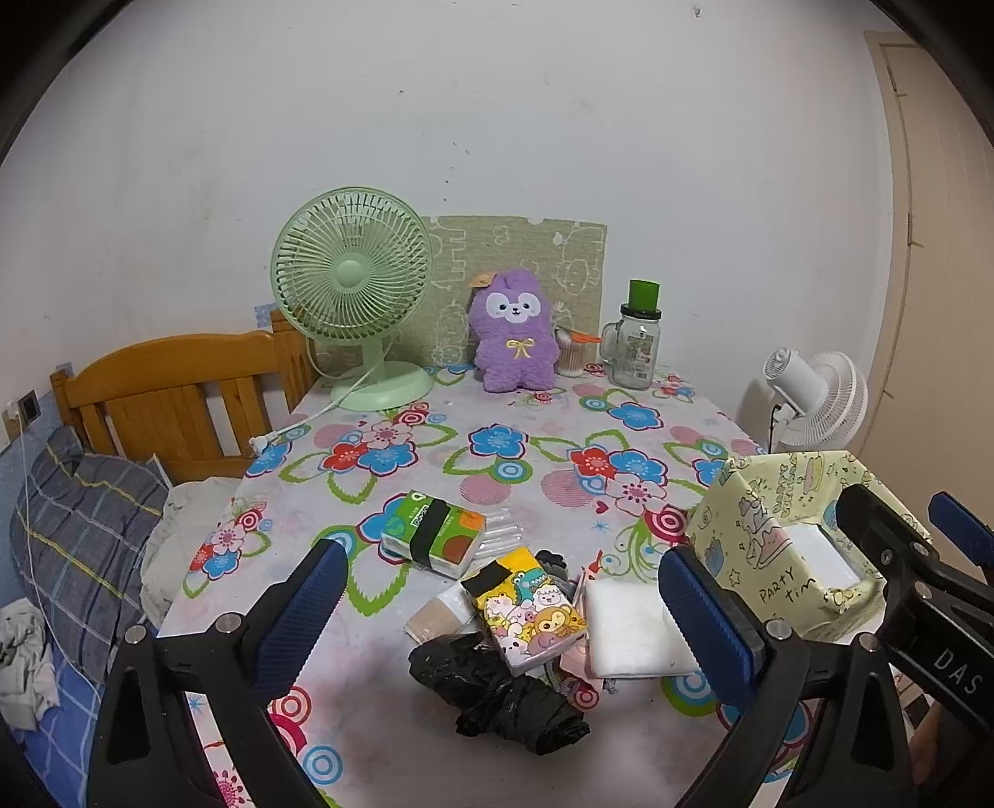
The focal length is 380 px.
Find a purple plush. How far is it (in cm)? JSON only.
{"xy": [509, 312], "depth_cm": 59.3}
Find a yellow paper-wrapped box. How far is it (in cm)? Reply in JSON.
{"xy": [743, 523], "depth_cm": 23.1}
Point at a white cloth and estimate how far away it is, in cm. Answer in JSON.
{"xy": [633, 635], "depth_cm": 20.4}
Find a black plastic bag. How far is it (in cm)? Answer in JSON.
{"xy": [467, 672], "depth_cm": 19.1}
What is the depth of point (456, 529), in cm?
29.2
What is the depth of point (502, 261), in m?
0.641
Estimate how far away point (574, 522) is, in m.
0.351
